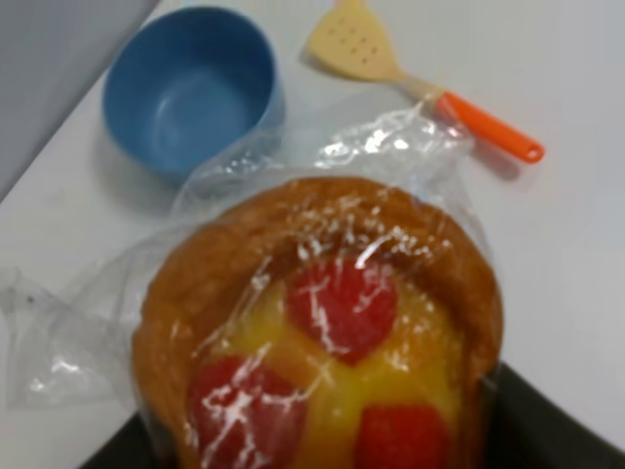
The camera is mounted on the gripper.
the spot at pixel 297,106 depth - 404 mm.
depth to the spot at pixel 555,176 - 354 mm.
camera depth of the spot at pixel 527,296 - 333 mm.
range to the spot at pixel 104,412 - 344 mm.
camera depth of the spot at pixel 452,72 - 393 mm.
the spot at pixel 453,186 ↔ the spot at pixel 555,176 distance - 59 mm.
the spot at pixel 534,121 observed depth - 369 mm.
